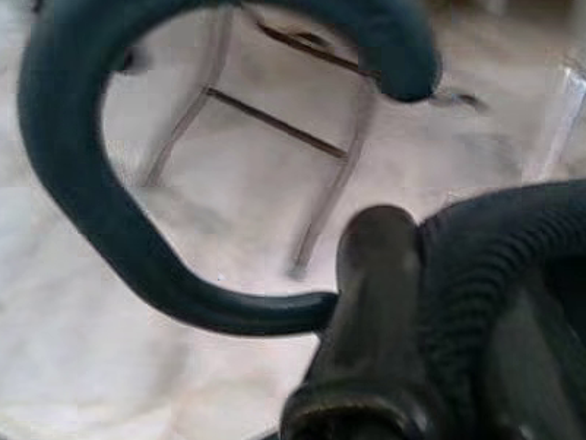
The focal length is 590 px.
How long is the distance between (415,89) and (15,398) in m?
1.00

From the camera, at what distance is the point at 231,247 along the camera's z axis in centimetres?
112.0

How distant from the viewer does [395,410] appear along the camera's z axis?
68mm

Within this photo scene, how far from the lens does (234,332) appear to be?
95mm

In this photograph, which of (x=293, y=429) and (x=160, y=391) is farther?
(x=160, y=391)

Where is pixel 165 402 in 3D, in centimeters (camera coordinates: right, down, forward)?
(-18.5, 26.8, 91.3)

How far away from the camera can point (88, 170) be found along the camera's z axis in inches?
3.17

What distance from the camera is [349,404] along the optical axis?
2.74 inches

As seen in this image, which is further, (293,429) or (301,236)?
(301,236)

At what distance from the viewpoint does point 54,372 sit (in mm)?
959

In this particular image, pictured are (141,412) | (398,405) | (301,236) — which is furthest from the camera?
(301,236)

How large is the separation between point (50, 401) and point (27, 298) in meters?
0.19

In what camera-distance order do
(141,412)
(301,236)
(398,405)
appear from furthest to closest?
(301,236) > (141,412) > (398,405)

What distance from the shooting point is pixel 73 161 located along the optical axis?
79 millimetres

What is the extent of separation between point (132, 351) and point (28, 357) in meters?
0.16

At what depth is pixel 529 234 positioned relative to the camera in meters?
0.07

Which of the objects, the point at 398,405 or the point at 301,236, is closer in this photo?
the point at 398,405

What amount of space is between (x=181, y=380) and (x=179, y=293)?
89.6 cm

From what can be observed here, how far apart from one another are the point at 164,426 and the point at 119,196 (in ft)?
2.87

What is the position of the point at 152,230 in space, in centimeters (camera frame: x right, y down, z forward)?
(-1.9, 0.1, 8.4)

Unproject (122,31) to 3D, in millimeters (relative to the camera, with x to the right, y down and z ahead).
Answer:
(-20, -22, 72)

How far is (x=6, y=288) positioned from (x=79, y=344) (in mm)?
182

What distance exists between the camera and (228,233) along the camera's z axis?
114.2 centimetres
